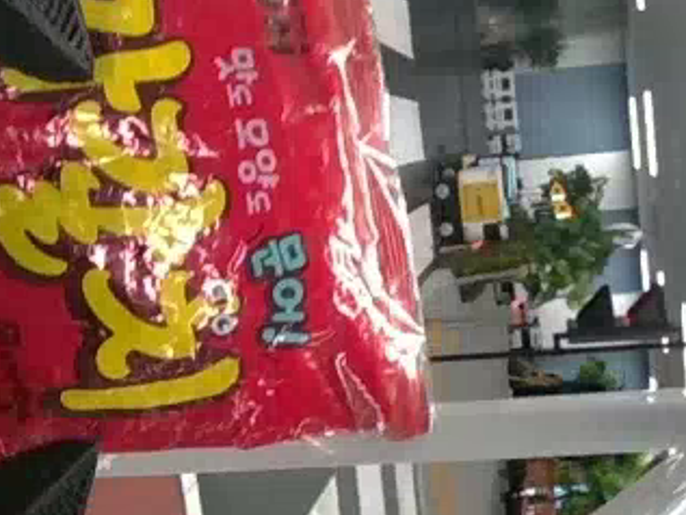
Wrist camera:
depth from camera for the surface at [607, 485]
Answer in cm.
940.2 centimeters
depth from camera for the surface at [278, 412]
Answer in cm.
23.5 centimeters
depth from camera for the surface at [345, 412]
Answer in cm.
24.3 centimeters
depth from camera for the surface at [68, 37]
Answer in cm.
15.1 centimeters
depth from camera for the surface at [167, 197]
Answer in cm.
21.5 centimeters
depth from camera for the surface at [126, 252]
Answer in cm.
21.5 centimeters
